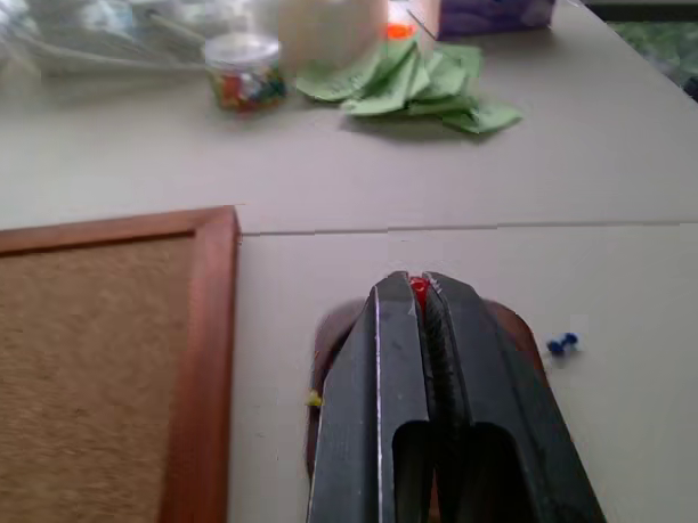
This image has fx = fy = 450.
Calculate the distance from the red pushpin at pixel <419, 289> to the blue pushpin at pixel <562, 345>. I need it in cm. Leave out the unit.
13.0
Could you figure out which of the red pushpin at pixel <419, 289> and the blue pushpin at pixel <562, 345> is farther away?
blue pushpin
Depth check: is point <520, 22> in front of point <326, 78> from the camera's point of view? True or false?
False
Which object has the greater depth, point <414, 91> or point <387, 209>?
point <414, 91>
